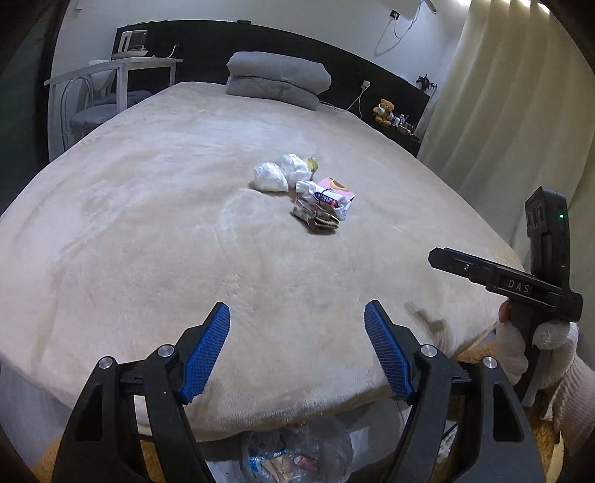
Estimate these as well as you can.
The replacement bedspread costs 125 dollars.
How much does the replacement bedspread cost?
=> 125 dollars
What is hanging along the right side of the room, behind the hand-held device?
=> It is a long, pale curtain.
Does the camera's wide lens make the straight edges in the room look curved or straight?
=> Curved
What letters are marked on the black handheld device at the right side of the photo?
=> The letters "DAS" are marked on it.
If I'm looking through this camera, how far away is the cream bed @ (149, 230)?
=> Roughly 20.9 centimeters
